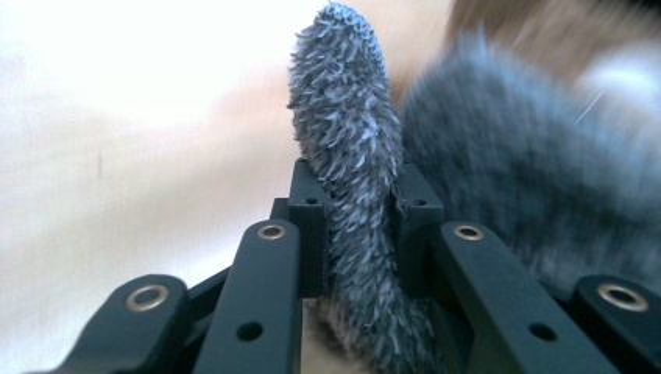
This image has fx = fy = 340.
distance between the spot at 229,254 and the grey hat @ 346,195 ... 9.7 centimetres.
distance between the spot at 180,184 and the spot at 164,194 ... 0.9 centimetres.
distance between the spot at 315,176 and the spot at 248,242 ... 3.2 centimetres.
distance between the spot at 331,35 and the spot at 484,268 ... 8.0 centimetres.
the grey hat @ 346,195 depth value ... 9.3 centimetres.
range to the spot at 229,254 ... 16.8 centimetres.
